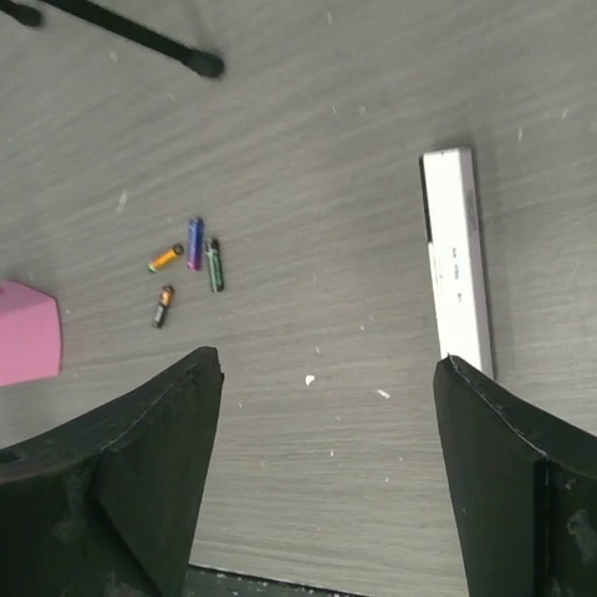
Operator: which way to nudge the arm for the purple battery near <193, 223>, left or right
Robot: left
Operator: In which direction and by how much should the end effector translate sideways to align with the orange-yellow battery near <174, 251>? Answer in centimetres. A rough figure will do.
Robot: 14 centimetres to the left
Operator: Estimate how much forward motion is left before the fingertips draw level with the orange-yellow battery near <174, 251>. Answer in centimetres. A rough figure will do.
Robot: 25 centimetres
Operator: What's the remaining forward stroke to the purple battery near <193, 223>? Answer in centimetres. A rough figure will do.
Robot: 25 centimetres
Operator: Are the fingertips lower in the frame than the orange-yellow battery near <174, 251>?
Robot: yes
